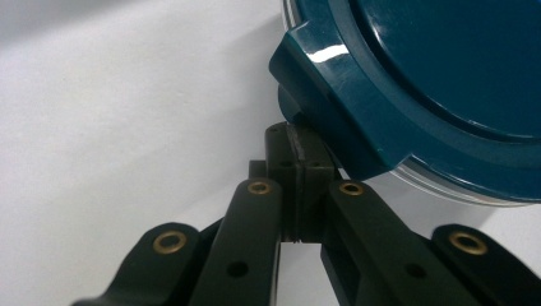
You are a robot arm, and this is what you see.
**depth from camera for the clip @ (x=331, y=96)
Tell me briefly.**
The camera sees the clip @ (x=331, y=96) at a depth of 87 mm.

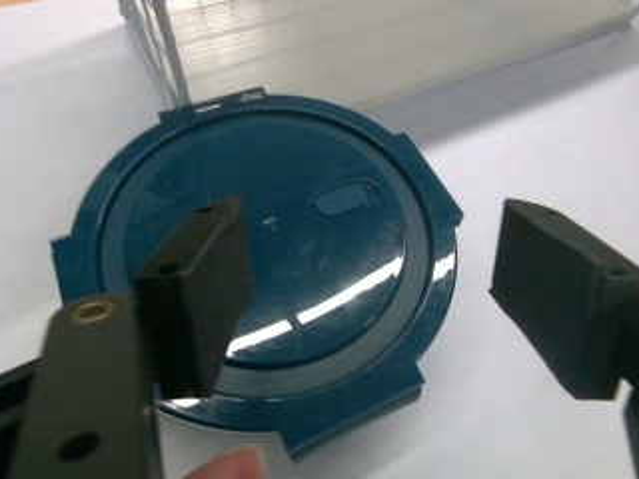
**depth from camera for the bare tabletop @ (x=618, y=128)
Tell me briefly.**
The camera sees the bare tabletop @ (x=618, y=128) at a depth of 305 mm.

